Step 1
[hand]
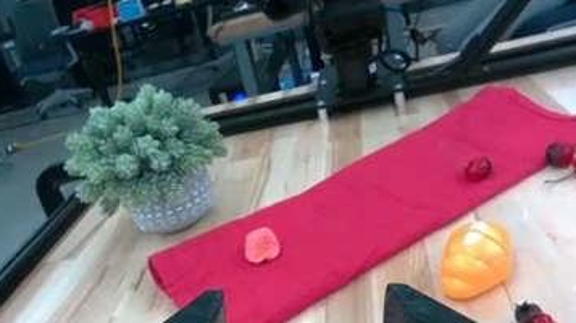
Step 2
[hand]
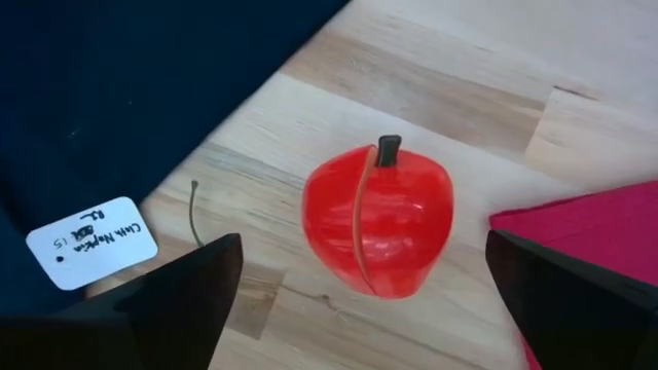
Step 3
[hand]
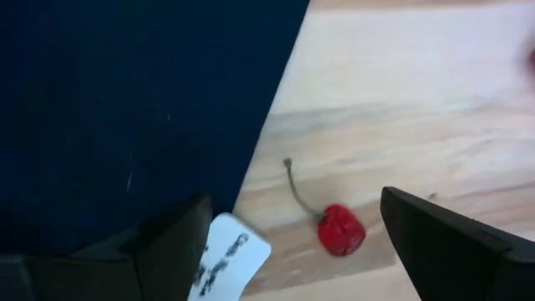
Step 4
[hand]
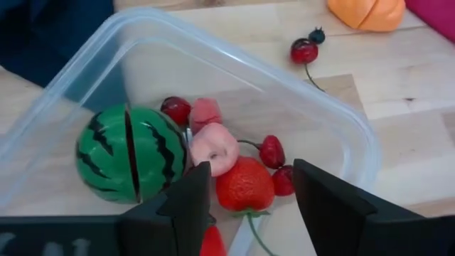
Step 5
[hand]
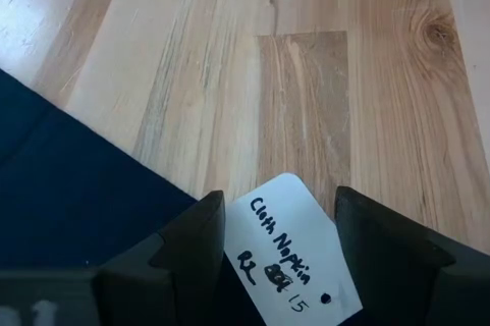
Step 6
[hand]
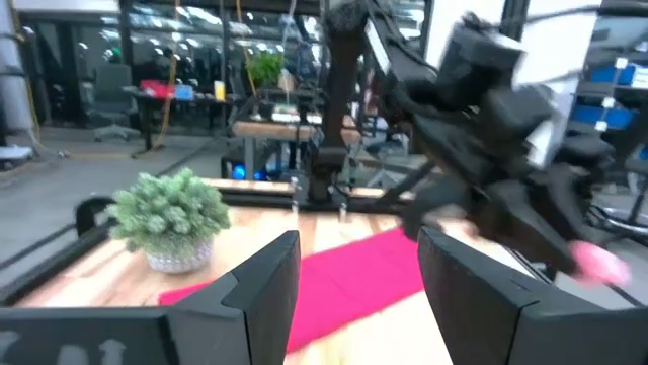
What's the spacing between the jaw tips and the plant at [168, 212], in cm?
Roughly 38 centimetres.

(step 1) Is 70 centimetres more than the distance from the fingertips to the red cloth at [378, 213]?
Yep.

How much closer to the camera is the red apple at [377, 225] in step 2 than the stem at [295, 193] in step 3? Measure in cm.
2 centimetres.

